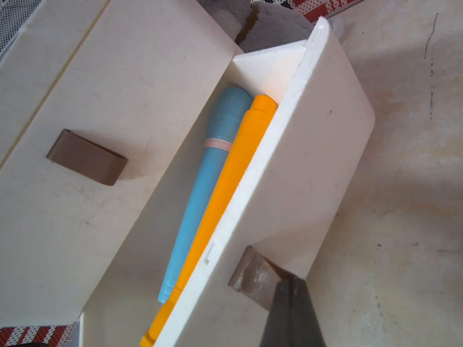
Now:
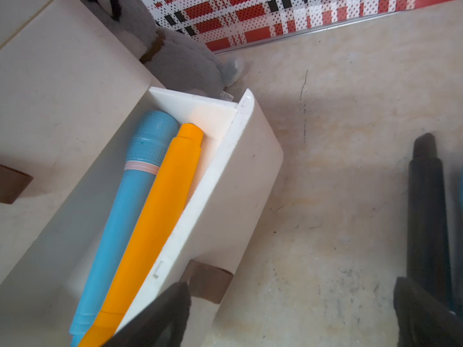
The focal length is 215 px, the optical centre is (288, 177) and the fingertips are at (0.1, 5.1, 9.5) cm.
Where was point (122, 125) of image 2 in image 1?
[206, 105]
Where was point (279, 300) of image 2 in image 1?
[384, 345]
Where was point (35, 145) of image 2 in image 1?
[128, 127]
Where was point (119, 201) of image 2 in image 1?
[198, 182]
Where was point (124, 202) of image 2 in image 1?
[201, 183]
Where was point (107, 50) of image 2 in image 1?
[189, 18]
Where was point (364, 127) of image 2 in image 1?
out of view
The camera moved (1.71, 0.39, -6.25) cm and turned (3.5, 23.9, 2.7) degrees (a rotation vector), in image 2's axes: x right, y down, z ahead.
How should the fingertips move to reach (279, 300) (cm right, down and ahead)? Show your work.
In image 1: (384, 345)
Lens distortion: small
With the camera's turn undone = (384, 345) rotated by (-3.5, -23.9, -2.7) degrees = (298, 347)
Shift in y = 347 - 300 = 47 px
Pixels from centre = 347 - 177 = 170 px
Depth = (focal length × move down - pixels from centre × move ahead) / shift = (215 × 0.39 - 170 × (-6.25)) / 47 = (83.85 - (-1062.5)) / 47 = 1146.35 / 47 = 24.4 cm
Right of the camera ≈ -1.1 cm
Down from the camera ≈ 13.1 cm
From the fingertips = (right, down, depth) - fingertips = (-1.1, 13.1, 24.4) - (0.1, 5.1, 9.5) = (-1.2, 8.0, 14.9) cm
Would closing now pinch that exact spot? no
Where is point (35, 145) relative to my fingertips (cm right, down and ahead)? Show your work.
In image 1: (128, 127)
Lens distortion: small
With the camera's turn undone = (128, 127) rotated by (-3.5, -23.9, -2.7) degrees = (-91, 129)
Shift in x = -91 - 35 = -126 px
Pixels from centre = -91 - 288 = -379 px
Depth = (focal length × move right - pixels from centre × move ahead) / shift = (215 × 1.71 - (-379) × (-6.25)) / (-126) = (367.65 - 2368.75) / (-126) = -2001.1 / (-126) = 15.9 cm
Right of the camera ≈ -18.8 cm
Down from the camera ≈ -2.2 cm
From the fingertips = (right, down, depth) - fingertips = (-18.8, -2.2, 15.9) - (0.1, 5.1, 9.5) = (-18.9, -7.3, 6.4) cm
Would closing now pinch that exact spot? no
